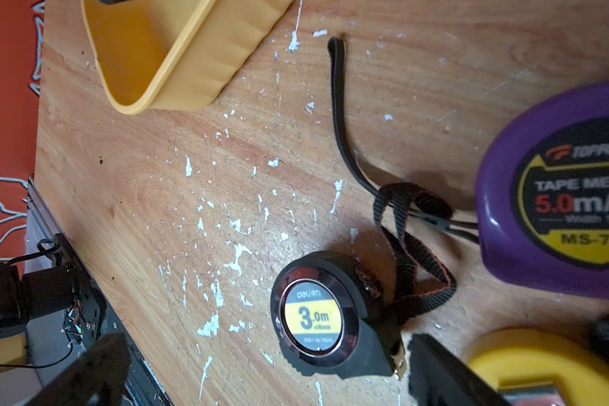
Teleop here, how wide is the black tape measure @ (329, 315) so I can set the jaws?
6.5 cm
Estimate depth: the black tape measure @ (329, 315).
14.4 cm
